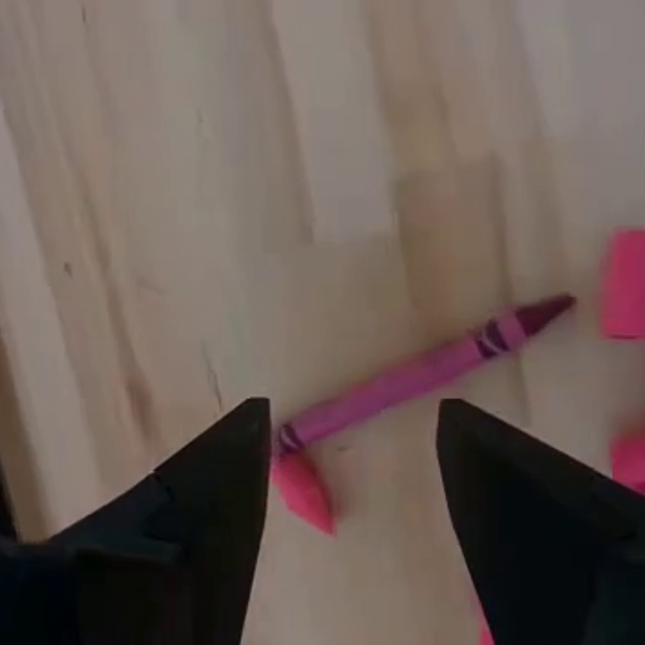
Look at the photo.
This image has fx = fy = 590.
Query: The red crayon at <495, 339> within 7.1 cm of the fingers' ends? Answer in JSON.
Result: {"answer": true}
Query: Robot, how far forward along the tool axis is the short pink stub at <631, 283> from your fingertips (centimetres)? Answer in JSON.
Result: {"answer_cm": 2.9}
Query: Calculate the gripper-frame translation, excluding approach, that aligns the gripper with the short pink stub at <631, 283>. (Unit: centimetres) Answer in JSON. Positive means left and up.
Result: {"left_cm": -6.1, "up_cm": 2.0}
